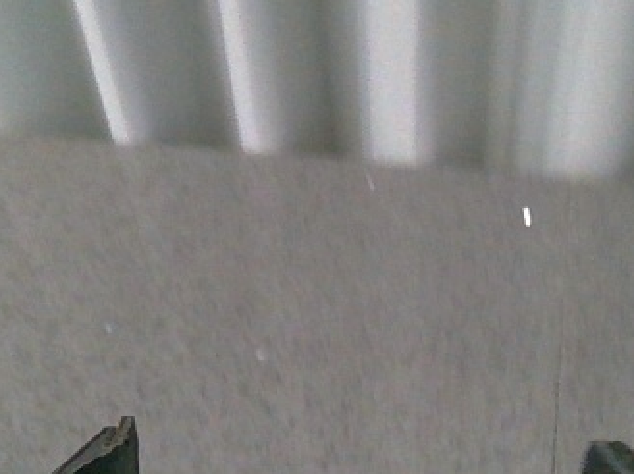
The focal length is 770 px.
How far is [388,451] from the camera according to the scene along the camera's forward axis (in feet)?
1.199

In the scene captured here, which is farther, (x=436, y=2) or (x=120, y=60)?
(x=120, y=60)

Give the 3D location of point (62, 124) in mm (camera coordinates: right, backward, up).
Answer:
(-218, -661, 96)

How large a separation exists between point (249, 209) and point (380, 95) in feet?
0.397

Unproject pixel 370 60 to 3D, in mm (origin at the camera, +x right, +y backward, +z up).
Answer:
(36, -527, 118)

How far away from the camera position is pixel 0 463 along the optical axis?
37.9cm

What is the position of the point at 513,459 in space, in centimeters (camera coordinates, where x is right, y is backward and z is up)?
(9.2, -35.5, -10.4)

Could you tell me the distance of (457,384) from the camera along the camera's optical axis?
0.396 m

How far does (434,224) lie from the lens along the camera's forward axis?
0.515 meters

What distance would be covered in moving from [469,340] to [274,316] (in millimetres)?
113

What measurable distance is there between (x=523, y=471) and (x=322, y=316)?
0.147 meters

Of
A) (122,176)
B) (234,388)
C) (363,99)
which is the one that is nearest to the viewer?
(234,388)

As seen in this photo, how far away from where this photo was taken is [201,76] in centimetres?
58.7

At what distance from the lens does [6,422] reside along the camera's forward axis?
401 mm

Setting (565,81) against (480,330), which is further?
(565,81)

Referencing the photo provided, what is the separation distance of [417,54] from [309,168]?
11.9 cm

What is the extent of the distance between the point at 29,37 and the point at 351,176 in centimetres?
28.4

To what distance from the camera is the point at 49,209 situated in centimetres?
57.3

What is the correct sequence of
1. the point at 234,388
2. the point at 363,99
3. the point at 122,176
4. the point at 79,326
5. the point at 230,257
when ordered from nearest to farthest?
the point at 234,388 < the point at 79,326 < the point at 230,257 < the point at 363,99 < the point at 122,176

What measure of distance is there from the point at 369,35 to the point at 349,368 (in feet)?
0.759

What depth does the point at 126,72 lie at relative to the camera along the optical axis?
59.9 cm

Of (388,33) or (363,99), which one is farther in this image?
(363,99)

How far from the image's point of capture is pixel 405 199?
54.2 centimetres
